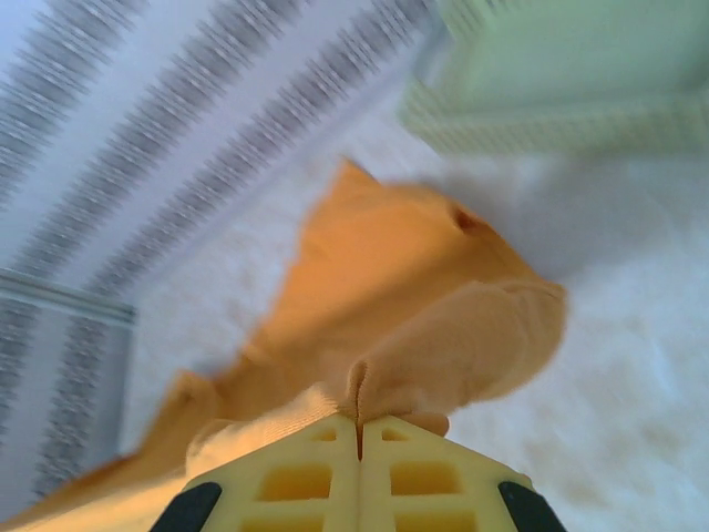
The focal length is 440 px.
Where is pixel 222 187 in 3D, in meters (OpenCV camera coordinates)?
(-0.233, -0.145, 0.764)

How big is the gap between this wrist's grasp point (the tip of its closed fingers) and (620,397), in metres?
0.316

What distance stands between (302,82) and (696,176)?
0.488 meters

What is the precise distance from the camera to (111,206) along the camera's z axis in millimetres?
758

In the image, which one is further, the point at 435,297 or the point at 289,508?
the point at 435,297

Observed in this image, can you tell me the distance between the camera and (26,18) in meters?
0.505

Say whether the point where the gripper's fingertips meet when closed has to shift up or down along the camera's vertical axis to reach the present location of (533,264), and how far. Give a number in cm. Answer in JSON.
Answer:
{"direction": "up", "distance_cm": 4.1}

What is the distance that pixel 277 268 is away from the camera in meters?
0.672

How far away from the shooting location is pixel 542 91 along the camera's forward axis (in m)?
0.468

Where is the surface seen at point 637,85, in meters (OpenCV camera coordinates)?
(0.264, -0.172, 0.402)

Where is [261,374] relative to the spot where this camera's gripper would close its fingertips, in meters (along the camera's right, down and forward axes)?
(-0.127, 0.106, 0.501)

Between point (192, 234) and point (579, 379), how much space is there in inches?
28.39

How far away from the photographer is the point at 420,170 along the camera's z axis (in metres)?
0.546

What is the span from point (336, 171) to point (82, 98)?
363 millimetres

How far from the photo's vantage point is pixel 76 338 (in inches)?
35.88

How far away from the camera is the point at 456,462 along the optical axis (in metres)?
0.069

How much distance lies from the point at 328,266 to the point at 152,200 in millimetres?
393

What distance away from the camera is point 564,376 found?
35.9 centimetres

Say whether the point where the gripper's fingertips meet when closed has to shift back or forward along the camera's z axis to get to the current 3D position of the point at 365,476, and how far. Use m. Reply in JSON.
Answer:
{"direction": "back", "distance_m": 0.028}

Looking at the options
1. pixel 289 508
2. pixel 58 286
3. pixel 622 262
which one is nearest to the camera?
pixel 289 508

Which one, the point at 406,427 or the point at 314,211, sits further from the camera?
the point at 314,211

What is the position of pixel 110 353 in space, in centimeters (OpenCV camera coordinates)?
(-53.8, 18.1, 95.2)

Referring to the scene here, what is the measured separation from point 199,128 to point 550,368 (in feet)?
1.900

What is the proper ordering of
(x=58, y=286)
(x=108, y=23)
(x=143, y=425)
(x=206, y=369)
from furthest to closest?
(x=58, y=286), (x=143, y=425), (x=206, y=369), (x=108, y=23)

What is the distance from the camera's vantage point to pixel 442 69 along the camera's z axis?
0.552 m

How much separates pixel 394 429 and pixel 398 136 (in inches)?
21.89

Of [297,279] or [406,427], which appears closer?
[406,427]
